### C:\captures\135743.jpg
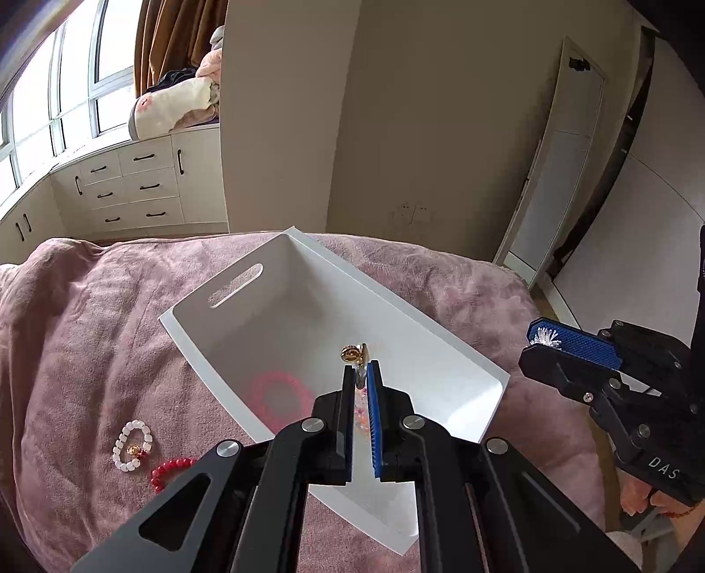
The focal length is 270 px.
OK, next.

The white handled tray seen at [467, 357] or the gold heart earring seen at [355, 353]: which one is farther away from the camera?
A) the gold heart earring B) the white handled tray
B) the white handled tray
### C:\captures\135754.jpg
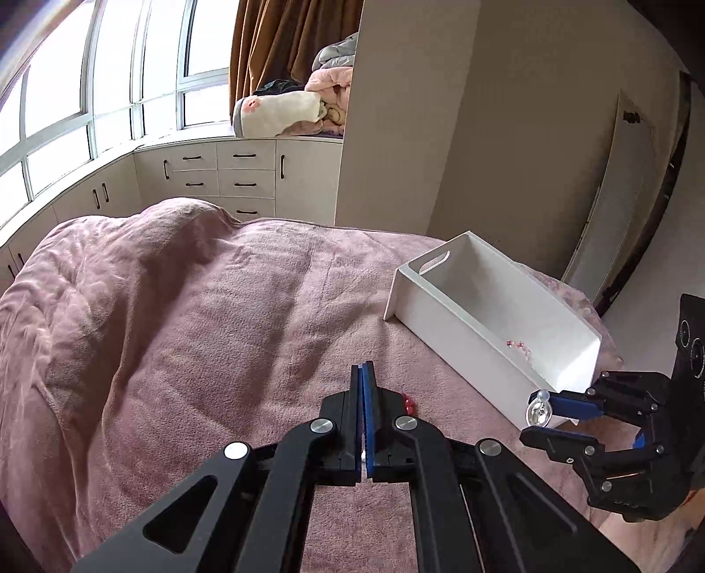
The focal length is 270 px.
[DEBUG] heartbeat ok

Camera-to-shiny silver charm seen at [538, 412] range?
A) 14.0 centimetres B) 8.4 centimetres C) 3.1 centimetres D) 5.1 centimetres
A) 14.0 centimetres
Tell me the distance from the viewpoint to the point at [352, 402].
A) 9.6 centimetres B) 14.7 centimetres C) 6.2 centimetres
A) 9.6 centimetres
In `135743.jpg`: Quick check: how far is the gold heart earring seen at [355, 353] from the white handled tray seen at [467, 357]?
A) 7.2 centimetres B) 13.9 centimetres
B) 13.9 centimetres
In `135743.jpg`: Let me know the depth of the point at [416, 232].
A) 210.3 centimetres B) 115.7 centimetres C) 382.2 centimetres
B) 115.7 centimetres
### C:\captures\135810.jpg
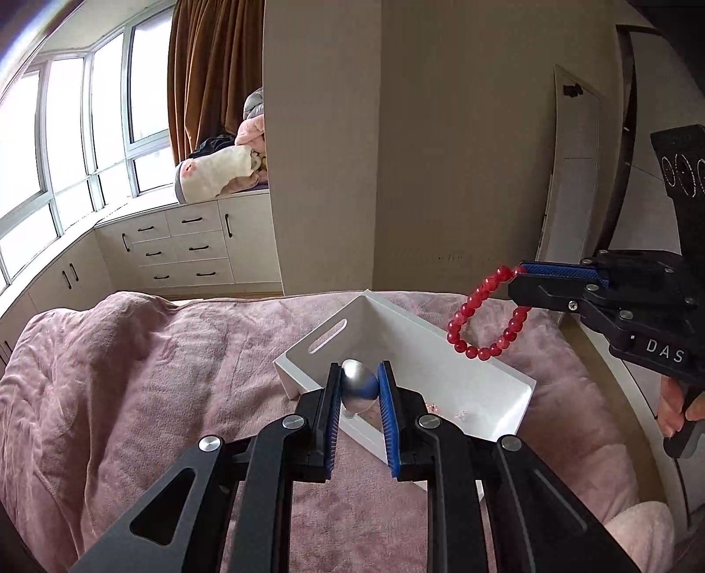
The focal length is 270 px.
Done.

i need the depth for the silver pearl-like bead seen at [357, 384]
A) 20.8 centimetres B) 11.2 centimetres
B) 11.2 centimetres
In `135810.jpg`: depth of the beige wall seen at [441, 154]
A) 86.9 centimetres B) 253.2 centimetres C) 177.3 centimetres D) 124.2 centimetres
A) 86.9 centimetres
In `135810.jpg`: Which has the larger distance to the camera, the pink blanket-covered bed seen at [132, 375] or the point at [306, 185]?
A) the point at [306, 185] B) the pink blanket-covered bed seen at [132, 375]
A) the point at [306, 185]
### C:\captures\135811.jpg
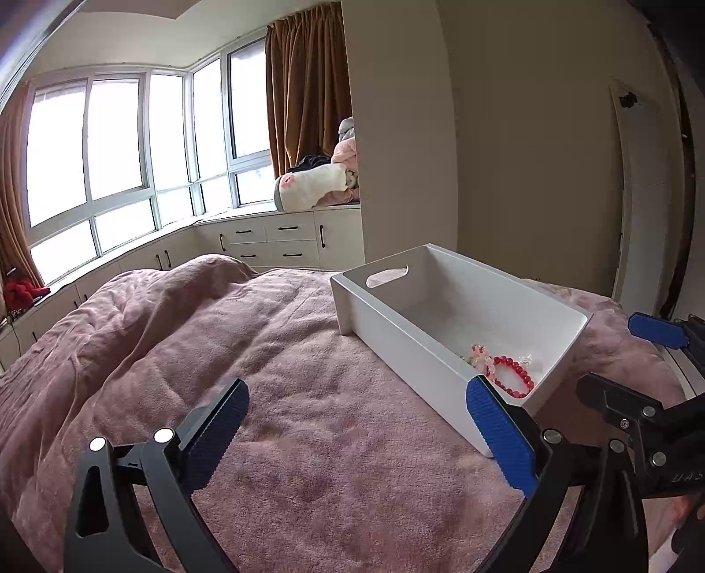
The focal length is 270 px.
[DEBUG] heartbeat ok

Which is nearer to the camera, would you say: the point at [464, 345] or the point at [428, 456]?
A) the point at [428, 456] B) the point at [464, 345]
A) the point at [428, 456]
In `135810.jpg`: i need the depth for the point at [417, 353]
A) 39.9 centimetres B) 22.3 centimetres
A) 39.9 centimetres
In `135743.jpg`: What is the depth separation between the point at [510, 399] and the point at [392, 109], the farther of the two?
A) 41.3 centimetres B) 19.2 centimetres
A) 41.3 centimetres
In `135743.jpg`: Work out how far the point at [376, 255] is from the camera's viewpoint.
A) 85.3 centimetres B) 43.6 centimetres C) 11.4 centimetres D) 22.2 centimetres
B) 43.6 centimetres
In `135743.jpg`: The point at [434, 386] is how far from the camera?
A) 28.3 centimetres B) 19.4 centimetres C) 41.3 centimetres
A) 28.3 centimetres
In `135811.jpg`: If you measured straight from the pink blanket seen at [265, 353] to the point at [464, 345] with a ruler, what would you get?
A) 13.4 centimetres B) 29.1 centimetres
B) 29.1 centimetres
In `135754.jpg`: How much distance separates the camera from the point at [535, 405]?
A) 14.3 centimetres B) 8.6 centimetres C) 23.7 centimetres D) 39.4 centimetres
A) 14.3 centimetres
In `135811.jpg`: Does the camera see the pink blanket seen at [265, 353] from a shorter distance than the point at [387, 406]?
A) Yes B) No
B) No
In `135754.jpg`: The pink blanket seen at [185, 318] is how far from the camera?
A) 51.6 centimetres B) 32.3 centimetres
B) 32.3 centimetres
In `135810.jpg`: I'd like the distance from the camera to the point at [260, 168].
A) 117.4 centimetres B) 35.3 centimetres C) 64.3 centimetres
A) 117.4 centimetres
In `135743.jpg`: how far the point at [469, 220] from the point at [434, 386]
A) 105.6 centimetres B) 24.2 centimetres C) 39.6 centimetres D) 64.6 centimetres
A) 105.6 centimetres
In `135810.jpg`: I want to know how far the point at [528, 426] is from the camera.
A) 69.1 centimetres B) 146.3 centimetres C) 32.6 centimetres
C) 32.6 centimetres
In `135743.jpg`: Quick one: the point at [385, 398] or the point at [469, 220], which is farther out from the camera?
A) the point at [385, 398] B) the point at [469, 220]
B) the point at [469, 220]
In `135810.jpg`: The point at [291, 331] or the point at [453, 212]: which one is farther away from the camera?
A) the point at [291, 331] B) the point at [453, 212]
B) the point at [453, 212]
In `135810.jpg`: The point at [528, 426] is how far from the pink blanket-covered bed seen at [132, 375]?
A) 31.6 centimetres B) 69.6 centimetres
B) 69.6 centimetres
